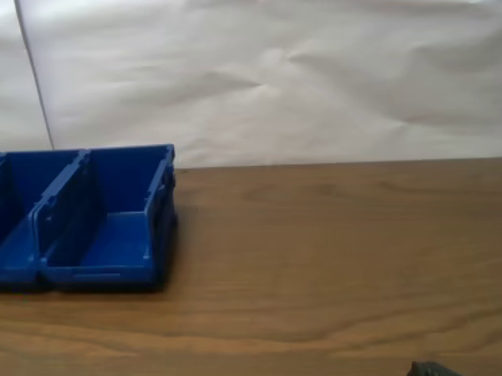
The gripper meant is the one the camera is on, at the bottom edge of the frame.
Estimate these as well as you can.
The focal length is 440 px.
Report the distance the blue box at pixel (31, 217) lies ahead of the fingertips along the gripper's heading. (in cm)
24.1cm
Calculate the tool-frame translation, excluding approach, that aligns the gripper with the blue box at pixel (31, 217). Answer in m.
left: 0.144m, down: 0.088m
